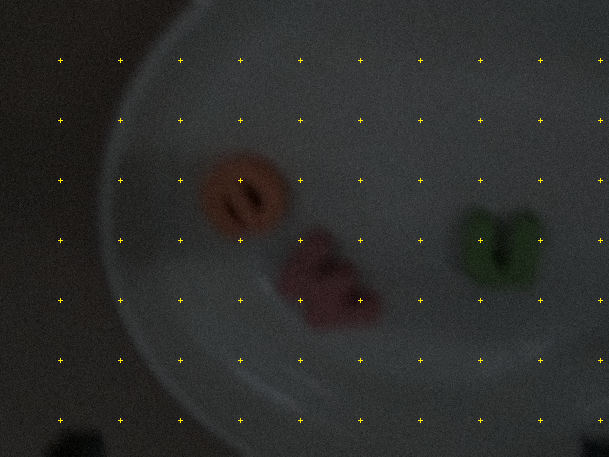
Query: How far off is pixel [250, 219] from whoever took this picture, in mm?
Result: 247 millimetres
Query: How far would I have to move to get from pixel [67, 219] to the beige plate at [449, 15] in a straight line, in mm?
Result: 140 millimetres
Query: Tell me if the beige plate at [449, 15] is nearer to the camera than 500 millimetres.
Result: yes
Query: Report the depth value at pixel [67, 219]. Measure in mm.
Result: 271 millimetres
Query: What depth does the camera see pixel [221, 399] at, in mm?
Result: 273 millimetres
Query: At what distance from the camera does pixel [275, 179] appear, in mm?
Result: 241 millimetres
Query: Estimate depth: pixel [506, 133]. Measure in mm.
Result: 231 millimetres
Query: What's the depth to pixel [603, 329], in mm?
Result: 258 millimetres
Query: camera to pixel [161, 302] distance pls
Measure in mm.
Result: 259 millimetres
